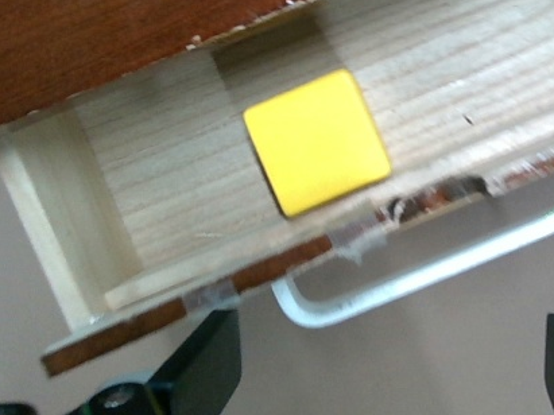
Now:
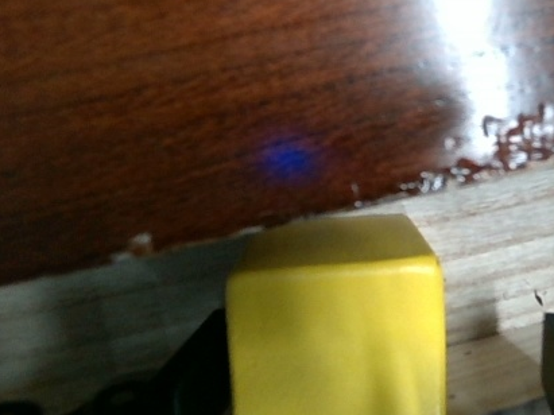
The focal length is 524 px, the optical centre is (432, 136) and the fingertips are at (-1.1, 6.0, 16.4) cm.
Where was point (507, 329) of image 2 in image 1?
[450, 143]
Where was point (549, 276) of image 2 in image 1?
[471, 104]
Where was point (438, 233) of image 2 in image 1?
[391, 88]
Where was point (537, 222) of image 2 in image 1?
[454, 70]
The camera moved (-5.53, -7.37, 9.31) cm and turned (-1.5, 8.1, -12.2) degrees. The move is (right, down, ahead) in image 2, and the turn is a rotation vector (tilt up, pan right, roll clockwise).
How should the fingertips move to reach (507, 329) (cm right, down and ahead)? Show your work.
In image 1: (450, 143)
Lens distortion: small
Corrected for the turn = (450, 143) rotated by (1.5, -8.1, 12.2) degrees = (376, 125)
Shift in y = 125 - 329 = -204 px
Pixels from centre = 125 - 136 = -11 px
Depth = (focal length * move down - pixels from centre * move ahead) / shift = (524 * (-7.37) - (-11) * 9.31) / (-204) = (-3861.88 - (-102.41)) / (-204) = -3759.47 / (-204) = 18.4 cm
Right of the camera = (x - centre x) * depth / focal length = (507 - 432) * 18.4 / 524 = 2.6 cm
Down from the camera = (y - centre y) * depth / focal length = (329 - 136) * 18.4 / 524 = 6.8 cm
Offset = (right, down, depth) - fingertips = (2.6, 6.8, 18.4) - (-1.1, 6.0, 16.4) = (3.7, 0.8, 2.0) cm
Between the fingers? no
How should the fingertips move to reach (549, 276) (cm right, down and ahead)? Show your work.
In image 1: (471, 104)
Lens distortion: small
Corrected for the turn = (471, 104) rotated by (1.5, -8.1, 12.2) degrees = (405, 91)
Shift in y = 91 - 276 = -185 px
Pixels from centre = 91 - 136 = -45 px
Depth = (focal length * move down - pixels from centre * move ahead) / shift = (524 * (-7.37) - (-45) * 9.31) / (-185) = (-3861.88 - (-418.95)) / (-185) = -3442.93 / (-185) = 18.6 cm
Right of the camera = (x - centre x) * depth / focal length = (549 - 432) * 18.6 / 524 = 4.2 cm
Down from the camera = (y - centre y) * depth / focal length = (276 - 136) * 18.6 / 524 = 5.0 cm
Offset = (right, down, depth) - fingertips = (4.2, 5.0, 18.6) - (-1.1, 6.0, 16.4) = (5.3, -1.0, 2.2) cm
Between the fingers? no
